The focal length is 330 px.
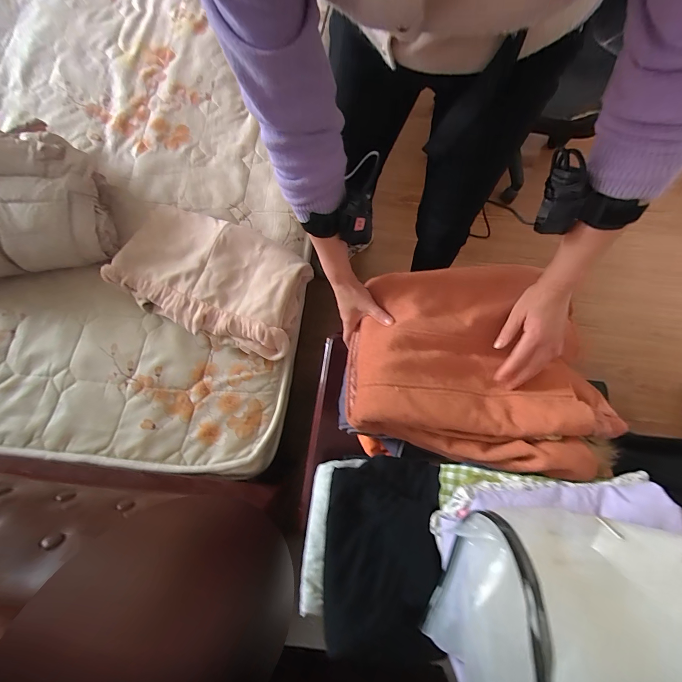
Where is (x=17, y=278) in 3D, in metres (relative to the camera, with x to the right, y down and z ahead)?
(-0.729, -0.141, 0.738)

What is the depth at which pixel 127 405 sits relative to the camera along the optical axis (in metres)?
0.722

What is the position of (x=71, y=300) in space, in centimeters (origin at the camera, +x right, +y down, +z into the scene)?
(-61.8, -9.2, 75.1)

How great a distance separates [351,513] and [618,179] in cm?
50.3

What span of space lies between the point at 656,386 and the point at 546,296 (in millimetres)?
1367

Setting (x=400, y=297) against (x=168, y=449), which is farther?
(x=168, y=449)

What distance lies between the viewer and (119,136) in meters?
0.909

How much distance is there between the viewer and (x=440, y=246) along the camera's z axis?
74.4 cm

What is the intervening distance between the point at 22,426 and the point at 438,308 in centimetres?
87.5

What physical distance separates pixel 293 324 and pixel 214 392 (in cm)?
23.1

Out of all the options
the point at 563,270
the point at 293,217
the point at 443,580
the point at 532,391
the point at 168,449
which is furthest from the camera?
the point at 293,217

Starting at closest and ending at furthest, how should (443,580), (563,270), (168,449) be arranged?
(443,580) < (563,270) < (168,449)

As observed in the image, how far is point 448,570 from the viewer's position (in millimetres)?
382

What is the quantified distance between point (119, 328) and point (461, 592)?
2.737 feet

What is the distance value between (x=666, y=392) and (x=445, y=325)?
4.687 ft

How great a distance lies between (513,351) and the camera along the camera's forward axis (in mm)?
481

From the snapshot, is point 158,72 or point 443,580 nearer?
point 443,580

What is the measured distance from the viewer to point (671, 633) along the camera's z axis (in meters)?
0.312

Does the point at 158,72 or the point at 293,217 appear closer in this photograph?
the point at 293,217

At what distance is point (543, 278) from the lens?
0.455 meters

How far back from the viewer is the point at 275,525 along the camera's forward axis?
88.9 centimetres

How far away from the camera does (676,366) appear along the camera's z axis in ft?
4.377

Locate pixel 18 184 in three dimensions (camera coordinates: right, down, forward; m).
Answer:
(-0.649, -0.314, 0.660)
